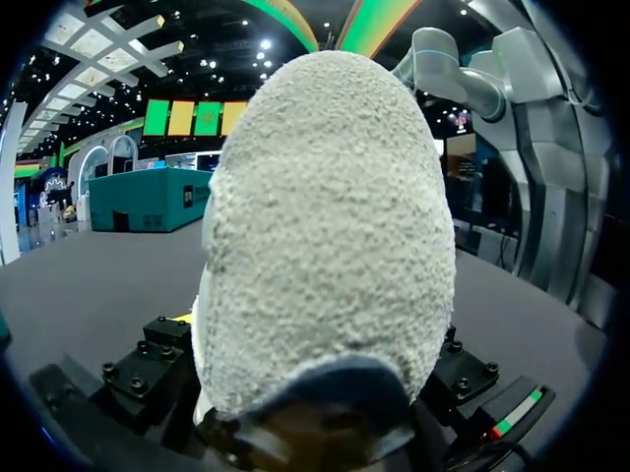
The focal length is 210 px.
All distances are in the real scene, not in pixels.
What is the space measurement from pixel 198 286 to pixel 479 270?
38.7cm

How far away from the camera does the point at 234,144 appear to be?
5.3 centimetres

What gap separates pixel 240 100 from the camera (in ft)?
14.56

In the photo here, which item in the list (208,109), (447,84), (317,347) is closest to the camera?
(317,347)

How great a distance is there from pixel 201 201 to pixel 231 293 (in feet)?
1.91

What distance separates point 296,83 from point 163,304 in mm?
187

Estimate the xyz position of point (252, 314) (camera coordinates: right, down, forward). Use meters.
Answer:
(-0.013, 0.019, 0.045)

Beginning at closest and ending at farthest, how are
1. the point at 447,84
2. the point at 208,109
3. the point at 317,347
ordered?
the point at 317,347, the point at 447,84, the point at 208,109

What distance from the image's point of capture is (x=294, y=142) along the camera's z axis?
0.169 ft

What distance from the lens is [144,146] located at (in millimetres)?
3953

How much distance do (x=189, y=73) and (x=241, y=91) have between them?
71.01 inches

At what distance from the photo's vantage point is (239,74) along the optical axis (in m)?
4.15

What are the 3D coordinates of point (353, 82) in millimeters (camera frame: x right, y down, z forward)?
(15, -48, 51)

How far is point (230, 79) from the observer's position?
4.15 m

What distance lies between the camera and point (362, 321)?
43mm

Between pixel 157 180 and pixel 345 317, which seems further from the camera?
pixel 157 180

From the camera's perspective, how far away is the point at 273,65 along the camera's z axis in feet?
13.84

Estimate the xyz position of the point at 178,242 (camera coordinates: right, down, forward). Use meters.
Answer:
(-0.228, 0.015, 0.323)

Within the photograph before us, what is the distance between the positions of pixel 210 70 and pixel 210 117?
1.54 metres

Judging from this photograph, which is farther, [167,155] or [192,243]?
[167,155]

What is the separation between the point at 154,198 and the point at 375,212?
1.504ft

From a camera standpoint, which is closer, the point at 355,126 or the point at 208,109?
the point at 355,126

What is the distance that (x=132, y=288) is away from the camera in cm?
15.4
